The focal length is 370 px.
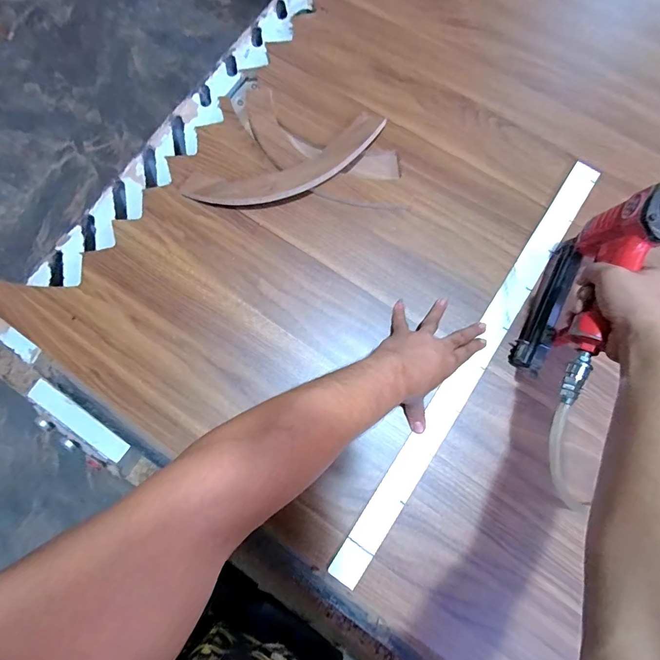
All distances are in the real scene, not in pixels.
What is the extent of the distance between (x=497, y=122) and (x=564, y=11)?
11.21 inches

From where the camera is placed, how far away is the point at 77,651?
156 mm

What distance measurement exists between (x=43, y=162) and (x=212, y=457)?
219.6 centimetres

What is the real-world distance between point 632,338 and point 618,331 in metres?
0.024

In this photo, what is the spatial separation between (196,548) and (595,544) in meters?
0.303

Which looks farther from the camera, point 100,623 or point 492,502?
point 492,502

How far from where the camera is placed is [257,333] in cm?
56.3

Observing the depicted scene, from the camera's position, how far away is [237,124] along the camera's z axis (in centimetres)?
63.9

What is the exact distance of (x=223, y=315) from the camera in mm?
568

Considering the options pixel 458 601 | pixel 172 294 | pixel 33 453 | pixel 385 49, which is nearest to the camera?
pixel 458 601

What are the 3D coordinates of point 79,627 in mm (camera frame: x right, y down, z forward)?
(-109, 129, 160)

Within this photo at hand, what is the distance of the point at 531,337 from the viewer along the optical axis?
1.690ft

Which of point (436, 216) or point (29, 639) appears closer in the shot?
point (29, 639)

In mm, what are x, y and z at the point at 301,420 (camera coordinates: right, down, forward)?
(-23, 72, 293)

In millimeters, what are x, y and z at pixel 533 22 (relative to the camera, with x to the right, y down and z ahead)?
(370, -558, 670)

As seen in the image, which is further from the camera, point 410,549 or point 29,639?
point 410,549

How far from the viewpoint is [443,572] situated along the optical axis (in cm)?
48.8

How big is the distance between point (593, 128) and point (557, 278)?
302 mm

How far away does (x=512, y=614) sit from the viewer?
471 mm

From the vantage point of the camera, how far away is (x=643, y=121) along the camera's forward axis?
62.1cm

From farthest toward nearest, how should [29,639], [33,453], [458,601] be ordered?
[33,453] → [458,601] → [29,639]

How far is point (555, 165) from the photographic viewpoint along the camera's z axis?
0.601 m

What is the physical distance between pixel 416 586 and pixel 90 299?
2.055 ft
